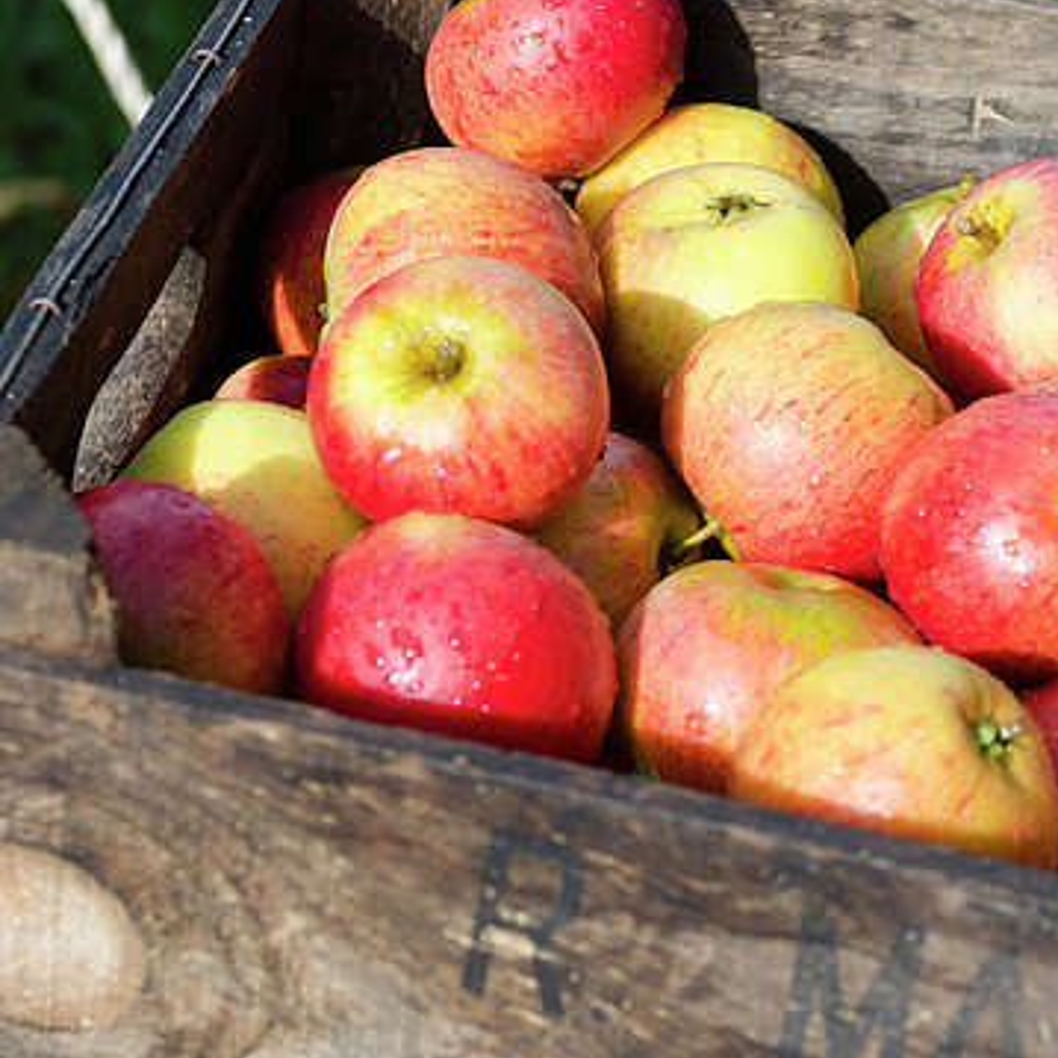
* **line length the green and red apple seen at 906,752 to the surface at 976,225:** 9.6 inches
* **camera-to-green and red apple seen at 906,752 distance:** 26.3 inches
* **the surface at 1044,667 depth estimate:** 30.0 inches
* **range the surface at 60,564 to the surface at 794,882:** 6.3 inches
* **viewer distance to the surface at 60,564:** 24.8 inches
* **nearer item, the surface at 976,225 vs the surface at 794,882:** the surface at 794,882
